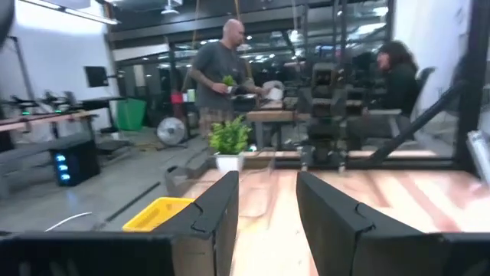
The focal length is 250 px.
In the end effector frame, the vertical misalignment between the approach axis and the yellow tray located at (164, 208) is 24.3 cm down.
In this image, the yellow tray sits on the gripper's left.
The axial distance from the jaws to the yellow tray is 32.6 cm.
